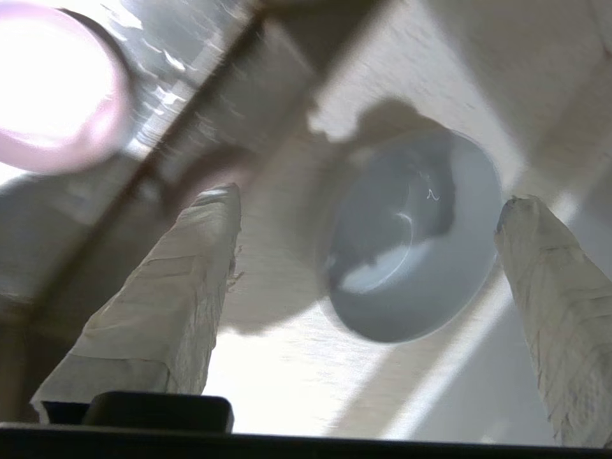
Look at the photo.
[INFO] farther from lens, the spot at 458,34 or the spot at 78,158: spot at 78,158
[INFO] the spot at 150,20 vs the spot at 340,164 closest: spot at 340,164
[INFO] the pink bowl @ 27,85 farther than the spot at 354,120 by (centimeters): 11
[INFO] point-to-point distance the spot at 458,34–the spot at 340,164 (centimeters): 11
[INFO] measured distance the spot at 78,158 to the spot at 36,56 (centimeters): 8
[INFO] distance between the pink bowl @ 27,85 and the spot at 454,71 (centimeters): 33
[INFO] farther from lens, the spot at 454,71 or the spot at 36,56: spot at 36,56
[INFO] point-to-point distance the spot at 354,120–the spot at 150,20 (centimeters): 24
